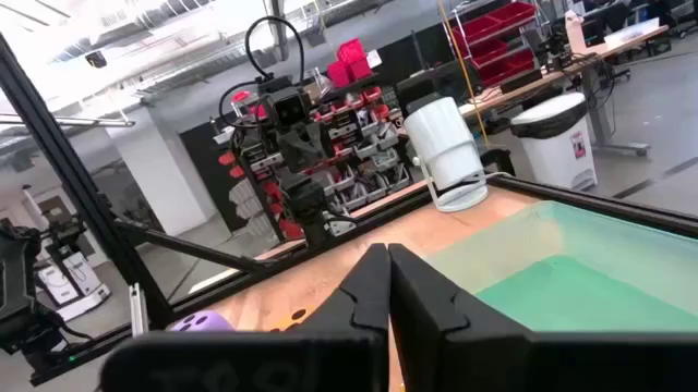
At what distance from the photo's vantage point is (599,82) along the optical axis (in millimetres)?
2527

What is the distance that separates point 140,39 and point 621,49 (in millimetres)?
4321

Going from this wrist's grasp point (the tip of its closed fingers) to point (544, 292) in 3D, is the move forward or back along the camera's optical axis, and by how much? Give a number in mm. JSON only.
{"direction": "forward", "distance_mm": 258}

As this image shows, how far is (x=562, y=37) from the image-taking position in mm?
2562

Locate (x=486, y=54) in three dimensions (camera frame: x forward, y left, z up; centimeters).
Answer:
(378.0, -143.4, 154.9)

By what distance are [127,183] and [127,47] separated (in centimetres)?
189.2

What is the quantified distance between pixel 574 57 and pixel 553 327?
261.0cm

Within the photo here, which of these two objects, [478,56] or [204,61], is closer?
[478,56]

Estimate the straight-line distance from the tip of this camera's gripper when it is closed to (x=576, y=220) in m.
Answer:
0.34

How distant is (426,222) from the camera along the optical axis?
66.8 centimetres

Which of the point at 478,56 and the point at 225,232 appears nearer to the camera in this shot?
the point at 478,56

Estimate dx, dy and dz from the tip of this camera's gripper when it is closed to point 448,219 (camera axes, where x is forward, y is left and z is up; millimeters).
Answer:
(535, -163, -18)

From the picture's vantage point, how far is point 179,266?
3.88 metres

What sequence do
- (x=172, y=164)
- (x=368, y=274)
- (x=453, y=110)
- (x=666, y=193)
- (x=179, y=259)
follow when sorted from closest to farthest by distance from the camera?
(x=368, y=274), (x=453, y=110), (x=666, y=193), (x=179, y=259), (x=172, y=164)

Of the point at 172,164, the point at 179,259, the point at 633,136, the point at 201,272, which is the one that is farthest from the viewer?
the point at 172,164

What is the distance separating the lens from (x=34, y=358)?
0.69 meters

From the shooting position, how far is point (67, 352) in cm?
73.1

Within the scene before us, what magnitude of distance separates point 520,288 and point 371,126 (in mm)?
1955

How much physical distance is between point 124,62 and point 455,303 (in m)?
4.86

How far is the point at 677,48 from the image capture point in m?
4.36

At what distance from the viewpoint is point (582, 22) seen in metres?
2.47

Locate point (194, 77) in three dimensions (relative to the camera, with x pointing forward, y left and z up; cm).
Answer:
(457.7, 205.6, 157.9)

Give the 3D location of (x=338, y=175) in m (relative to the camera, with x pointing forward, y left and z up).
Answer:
(2.456, 0.100, 0.162)

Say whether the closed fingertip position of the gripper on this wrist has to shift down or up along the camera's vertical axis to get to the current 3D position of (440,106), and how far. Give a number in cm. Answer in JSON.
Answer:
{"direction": "up", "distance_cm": 18.5}

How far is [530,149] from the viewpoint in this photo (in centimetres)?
219.3

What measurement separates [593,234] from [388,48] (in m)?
4.32

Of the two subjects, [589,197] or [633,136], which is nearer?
[589,197]
